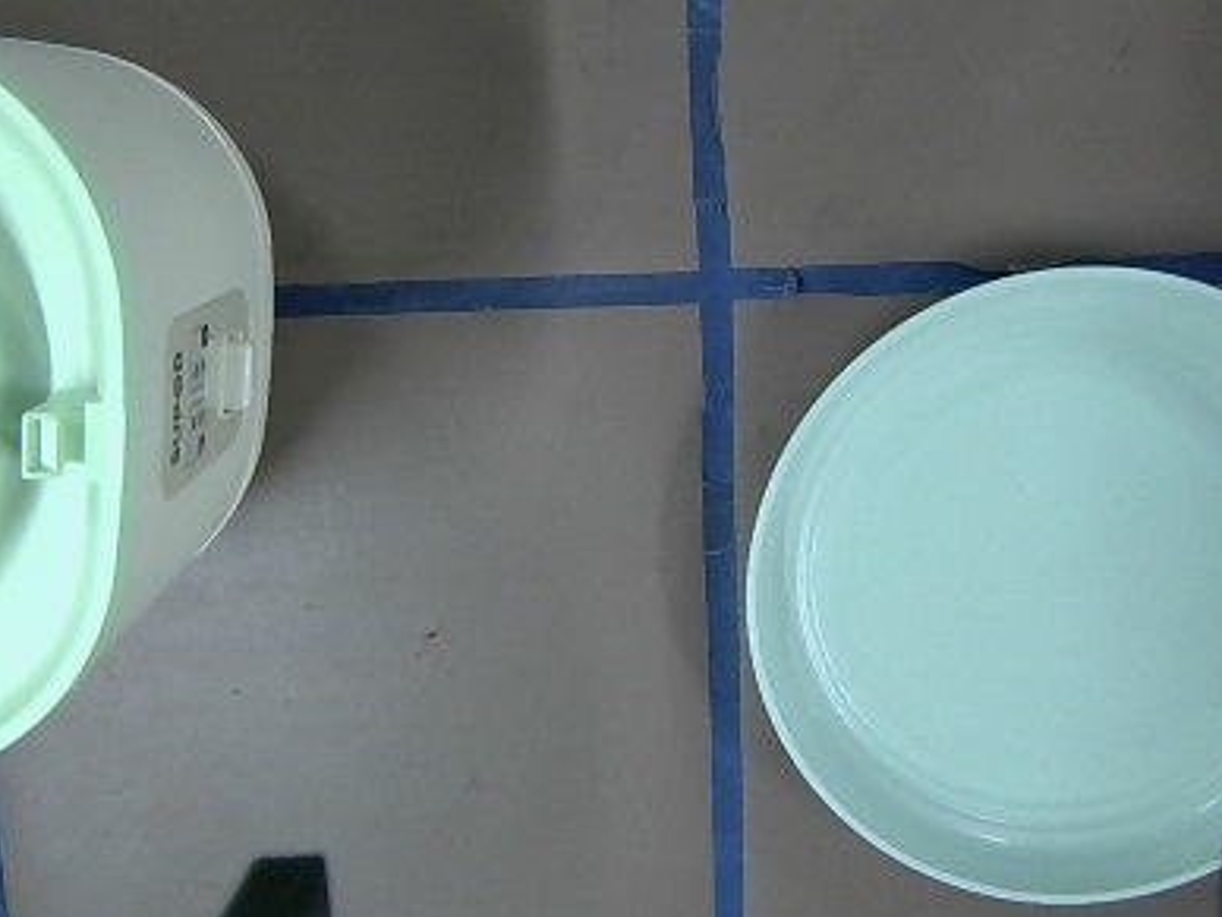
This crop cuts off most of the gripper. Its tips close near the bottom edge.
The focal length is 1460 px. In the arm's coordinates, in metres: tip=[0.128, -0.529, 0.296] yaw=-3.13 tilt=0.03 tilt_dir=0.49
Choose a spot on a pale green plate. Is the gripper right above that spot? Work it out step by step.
Pale green plate: pixel (1078, 581)
Spot straight below the gripper: (725, 433)
Error right in the image ≈ 0.110 m
Error up in the image ≈ -0.048 m
Image right, in the arm's axes = (cos(yaw), sin(yaw)) = (cos(-3.13), sin(-3.13)) = (-1.000, -0.012)
Image up, in the arm's axes = (-sin(yaw), cos(yaw)) = (0.012, -1.000)
Move = error right × image right + error up × image up = 0.110 × (-1.000, -0.012) + (-0.048) × (0.012, -1.000) = (-0.111, 0.047) m
New position = tip + move = (0.128, -0.529) + (-0.111, 0.047) = (0.017, -0.482) m
Distance to move = √((-0.111)² + 0.047²) = 0.121 m
Lined up (within 0.02 m)? 0.121 ≥ 0.02, so no
